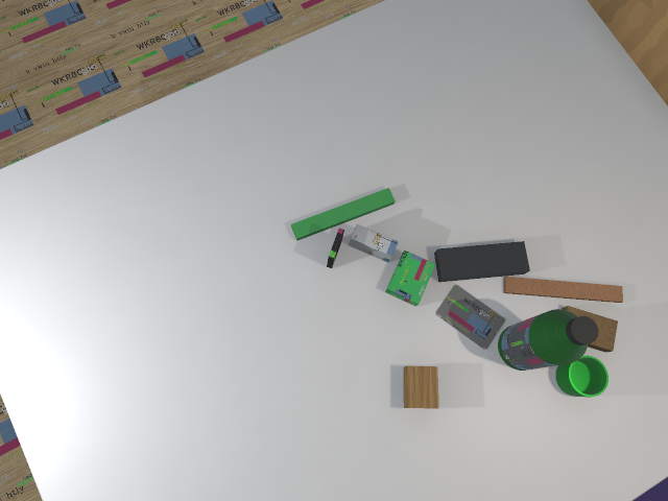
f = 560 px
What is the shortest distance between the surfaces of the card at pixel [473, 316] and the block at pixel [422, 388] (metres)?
Approximately 0.06 m.

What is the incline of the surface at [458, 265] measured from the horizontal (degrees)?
Approximately 0 degrees.

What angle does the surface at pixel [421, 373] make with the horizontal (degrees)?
Approximately 0 degrees.

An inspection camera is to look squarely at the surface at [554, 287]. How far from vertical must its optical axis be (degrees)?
Approximately 0 degrees.

